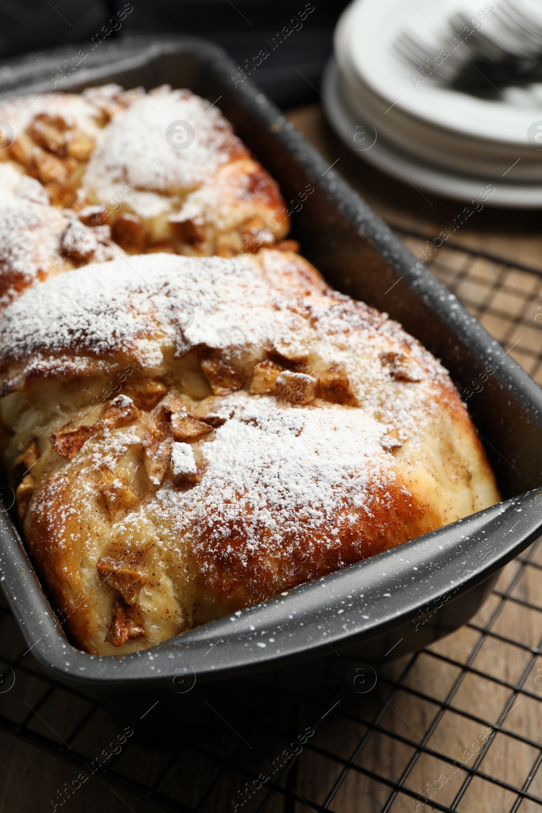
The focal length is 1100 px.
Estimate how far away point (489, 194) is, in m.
0.485
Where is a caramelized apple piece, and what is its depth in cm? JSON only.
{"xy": [85, 241], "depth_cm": 37.8}
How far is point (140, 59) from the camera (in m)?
0.464
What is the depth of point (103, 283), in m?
0.348
